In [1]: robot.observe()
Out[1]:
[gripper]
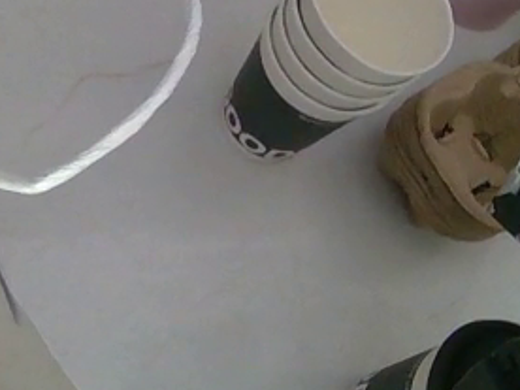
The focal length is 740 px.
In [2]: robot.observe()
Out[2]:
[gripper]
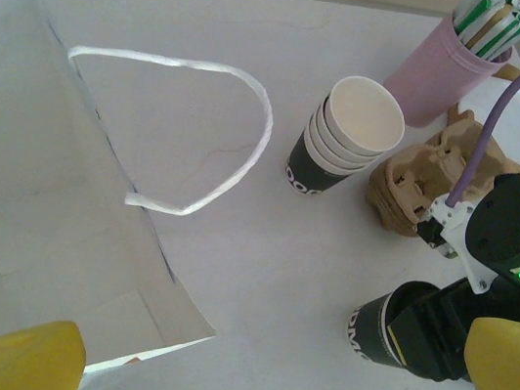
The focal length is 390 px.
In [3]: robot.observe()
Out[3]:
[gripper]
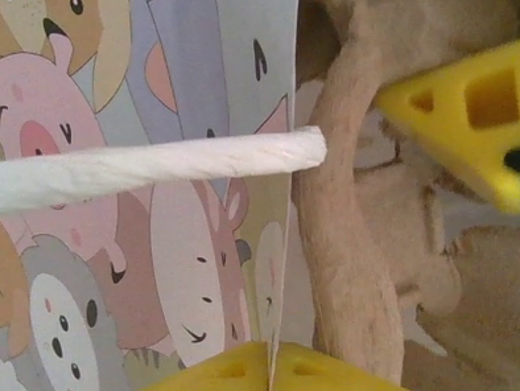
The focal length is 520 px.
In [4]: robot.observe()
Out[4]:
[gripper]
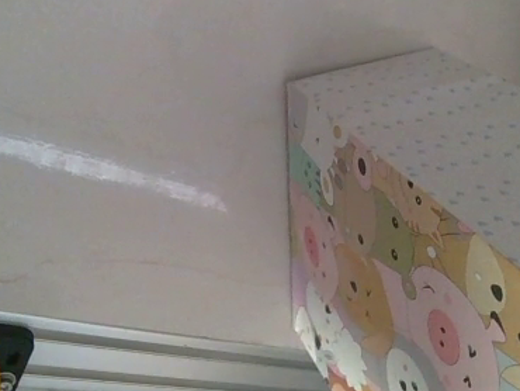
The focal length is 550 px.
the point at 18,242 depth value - 0.323 meters
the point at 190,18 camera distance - 0.292 meters
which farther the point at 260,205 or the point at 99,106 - the point at 260,205
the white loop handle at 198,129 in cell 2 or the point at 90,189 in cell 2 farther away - the white loop handle at 198,129 in cell 2
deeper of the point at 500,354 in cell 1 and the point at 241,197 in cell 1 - the point at 241,197 in cell 1
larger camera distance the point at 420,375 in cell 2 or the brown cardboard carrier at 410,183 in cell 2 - the brown cardboard carrier at 410,183 in cell 2
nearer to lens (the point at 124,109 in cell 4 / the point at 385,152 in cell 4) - the point at 385,152 in cell 4
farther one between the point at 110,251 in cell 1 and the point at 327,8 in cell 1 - the point at 110,251 in cell 1
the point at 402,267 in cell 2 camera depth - 0.517 meters
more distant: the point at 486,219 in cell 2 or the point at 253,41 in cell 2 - the point at 253,41 in cell 2
